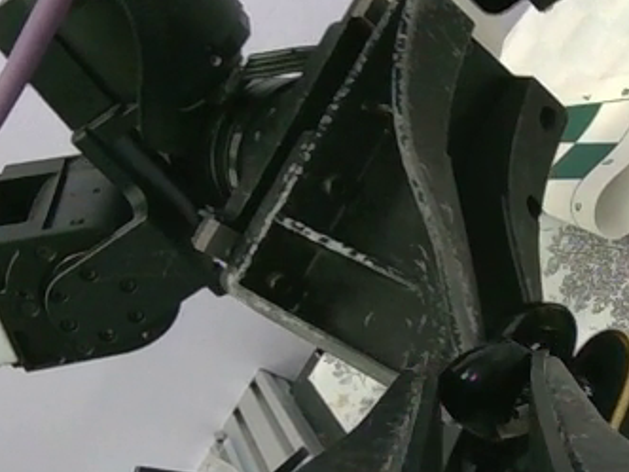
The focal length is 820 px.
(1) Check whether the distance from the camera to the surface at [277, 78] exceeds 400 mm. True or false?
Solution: False
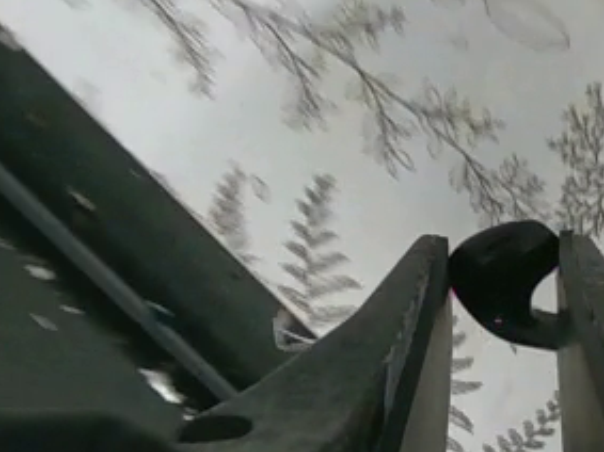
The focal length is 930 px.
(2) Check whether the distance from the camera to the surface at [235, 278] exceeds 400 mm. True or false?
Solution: False
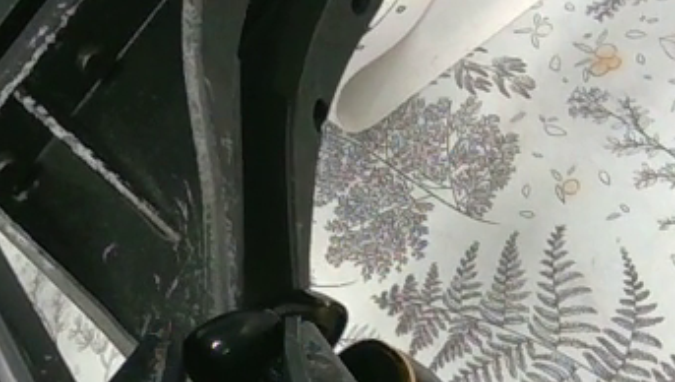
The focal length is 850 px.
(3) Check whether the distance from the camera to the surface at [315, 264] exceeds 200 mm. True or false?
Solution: True
